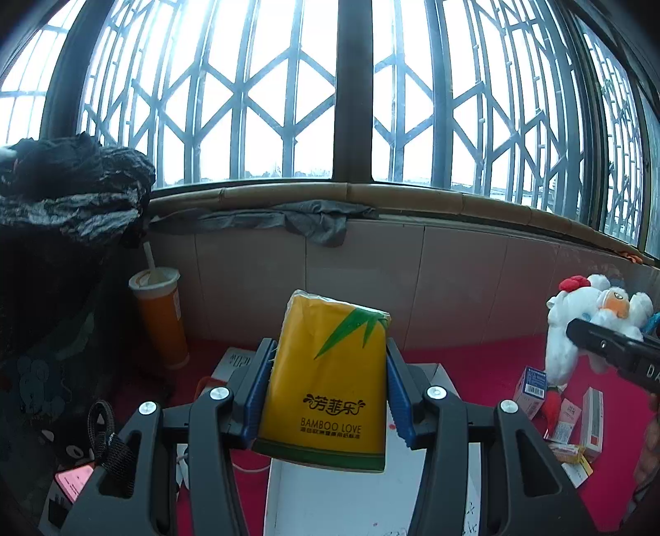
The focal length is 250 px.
1. Give me the range from the camera to the point at 482,319. Use centimeters. A rough figure will do. Tell me briefly.
Approximately 47 centimetres.
2. What's the distance from my viewpoint to the point at 255,431 (centimeters)? A rough figure will do. Tell me briefly.
Somewhere near 7 centimetres.
3. Which object has the greater depth, the point at 401,468 or the point at 394,303? Tell me briefly.
The point at 394,303.
4. Taking depth into account, what's the distance between the point at 482,319 and the point at 401,468 (centimeters)? A rough figure will do. Tell me briefly.
Estimated: 36 centimetres.
5. Depth reading at the point at 443,157 (centimeters)? A rough figure will do. Answer in a sentence.
The point at 443,157 sits about 51 centimetres away.
